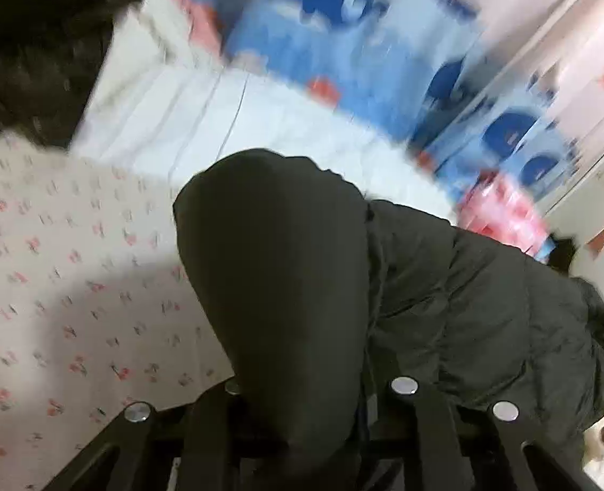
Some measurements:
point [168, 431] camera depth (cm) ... 7
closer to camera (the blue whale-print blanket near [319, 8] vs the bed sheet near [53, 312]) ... bed sheet
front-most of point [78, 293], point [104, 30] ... point [78, 293]
